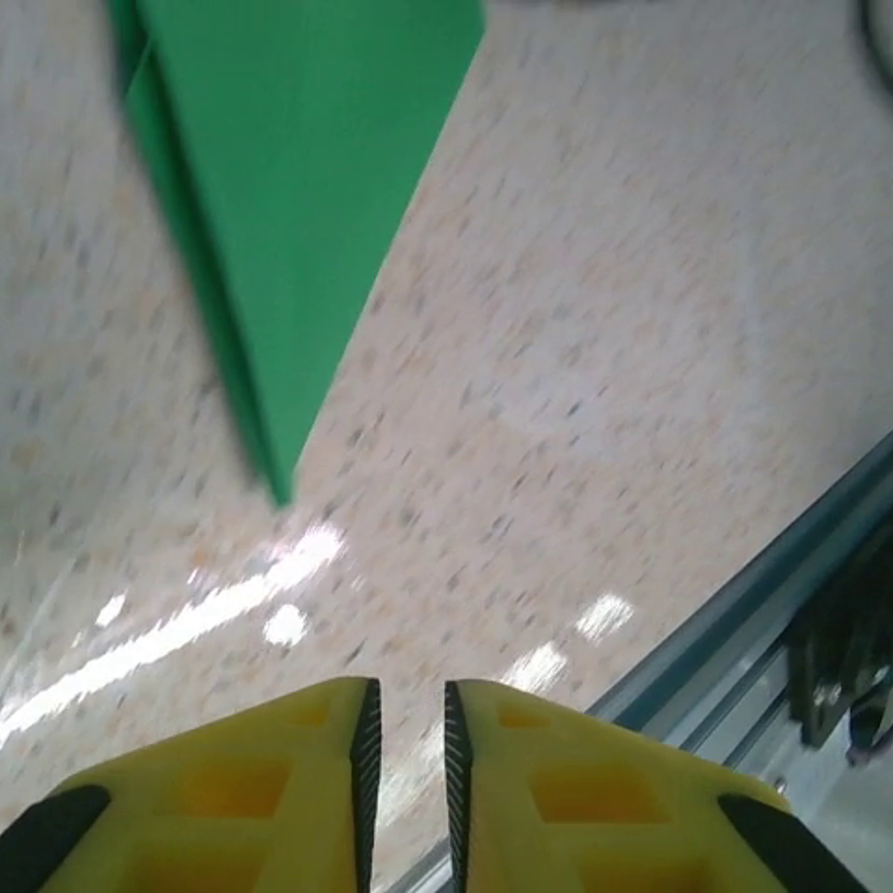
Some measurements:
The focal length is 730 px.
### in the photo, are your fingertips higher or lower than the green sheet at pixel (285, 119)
lower

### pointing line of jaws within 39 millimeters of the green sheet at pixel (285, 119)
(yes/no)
no

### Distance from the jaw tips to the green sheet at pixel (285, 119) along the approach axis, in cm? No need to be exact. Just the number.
9

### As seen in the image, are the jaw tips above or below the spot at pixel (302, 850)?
above

